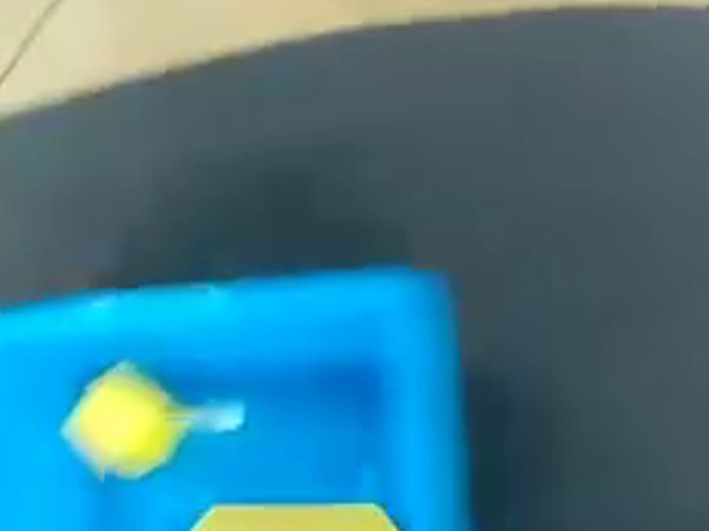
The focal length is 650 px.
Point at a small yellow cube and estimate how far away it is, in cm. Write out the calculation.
Location: (124, 425)
Endpoints: (87, 388), (161, 462)
Apparent size = √((161 - 87)² + (462 - 388)²) = 105 px
True size ≈ 4.4 cm
Distance = focal length × true size / apparent size = 650 × 4.4 / 105 = 27.2 cm
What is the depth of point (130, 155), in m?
0.315
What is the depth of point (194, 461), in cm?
26.4
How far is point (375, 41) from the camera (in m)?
0.295
